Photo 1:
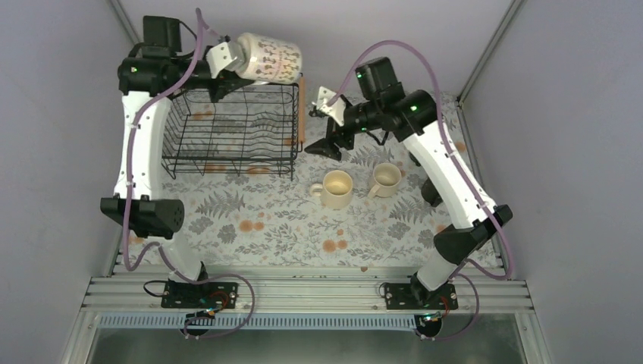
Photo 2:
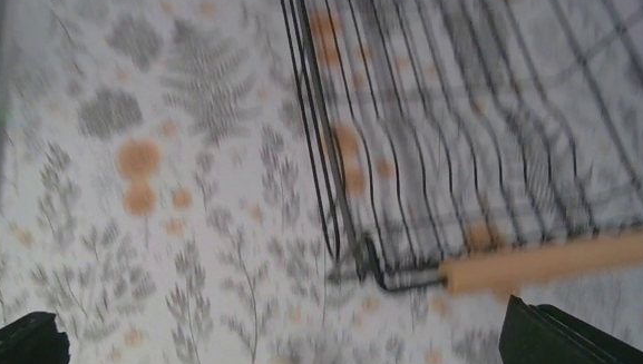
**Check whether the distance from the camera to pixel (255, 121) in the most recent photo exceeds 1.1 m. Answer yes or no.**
no

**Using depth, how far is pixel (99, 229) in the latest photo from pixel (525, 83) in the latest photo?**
0.473 m

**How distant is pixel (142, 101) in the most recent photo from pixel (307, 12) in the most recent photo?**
0.211 m

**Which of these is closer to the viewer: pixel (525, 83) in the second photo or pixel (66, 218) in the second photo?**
pixel (66, 218) in the second photo

